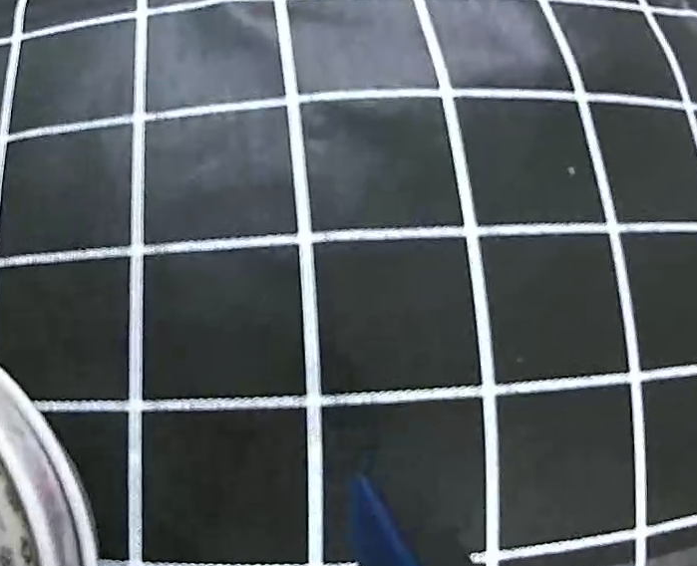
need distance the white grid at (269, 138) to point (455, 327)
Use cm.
8.0
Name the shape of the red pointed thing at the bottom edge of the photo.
The pointed thing at the bottom edge is blue, not red, and it has a narrow, tapering shape.
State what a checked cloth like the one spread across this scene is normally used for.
covering a table
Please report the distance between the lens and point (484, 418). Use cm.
16.8
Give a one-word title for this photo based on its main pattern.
Grid
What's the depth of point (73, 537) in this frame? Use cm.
9.8
